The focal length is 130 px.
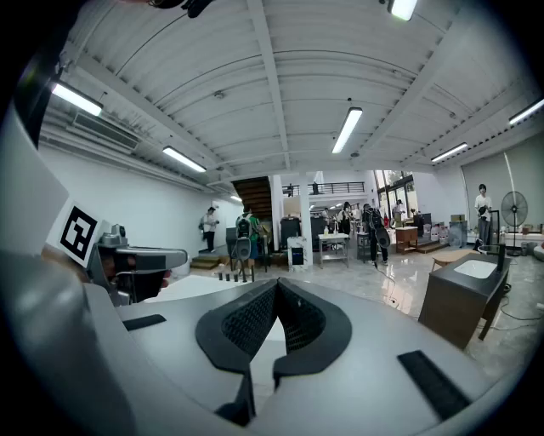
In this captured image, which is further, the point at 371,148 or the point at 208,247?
the point at 208,247

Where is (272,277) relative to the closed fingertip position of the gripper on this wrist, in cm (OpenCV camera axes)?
(-14.8, 127.2, 259.9)

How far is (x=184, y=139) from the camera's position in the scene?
1734 millimetres

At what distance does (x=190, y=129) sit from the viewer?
69.10 inches

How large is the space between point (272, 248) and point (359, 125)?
3.821m

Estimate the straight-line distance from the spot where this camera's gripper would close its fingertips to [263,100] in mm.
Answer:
2188

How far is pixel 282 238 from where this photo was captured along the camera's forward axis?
3781 millimetres

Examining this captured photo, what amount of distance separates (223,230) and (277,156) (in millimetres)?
4244

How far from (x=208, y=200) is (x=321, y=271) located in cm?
478.0

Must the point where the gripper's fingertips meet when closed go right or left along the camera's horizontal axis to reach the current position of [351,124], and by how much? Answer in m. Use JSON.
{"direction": "right", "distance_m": 1.080}

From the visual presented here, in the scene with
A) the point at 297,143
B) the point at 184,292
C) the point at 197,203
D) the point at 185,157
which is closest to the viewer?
the point at 184,292

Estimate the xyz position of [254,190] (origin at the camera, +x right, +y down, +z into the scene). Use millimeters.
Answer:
(-906, -999, 4582)

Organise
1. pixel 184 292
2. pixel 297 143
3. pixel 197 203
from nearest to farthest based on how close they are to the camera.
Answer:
pixel 184 292
pixel 297 143
pixel 197 203

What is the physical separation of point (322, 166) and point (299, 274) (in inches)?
116.19

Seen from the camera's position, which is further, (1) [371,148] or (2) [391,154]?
(2) [391,154]

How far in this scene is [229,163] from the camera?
3.335 meters

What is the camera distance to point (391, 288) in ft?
5.019

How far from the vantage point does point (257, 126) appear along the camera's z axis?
200.0 centimetres

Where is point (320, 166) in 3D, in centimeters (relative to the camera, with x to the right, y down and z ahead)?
(119.0, -146.8, 344.9)

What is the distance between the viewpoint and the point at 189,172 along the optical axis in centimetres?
331.9

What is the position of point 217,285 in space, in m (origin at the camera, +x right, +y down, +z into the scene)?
(-0.661, 0.723, 1.194)

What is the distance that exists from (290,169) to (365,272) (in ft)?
10.514

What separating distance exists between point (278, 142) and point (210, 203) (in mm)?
3849

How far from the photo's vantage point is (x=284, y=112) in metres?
1.710

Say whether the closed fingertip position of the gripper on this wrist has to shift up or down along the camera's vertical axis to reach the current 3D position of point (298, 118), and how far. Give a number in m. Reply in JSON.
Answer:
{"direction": "up", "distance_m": 1.730}

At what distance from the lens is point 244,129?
6.633 ft

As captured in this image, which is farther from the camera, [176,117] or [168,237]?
[168,237]
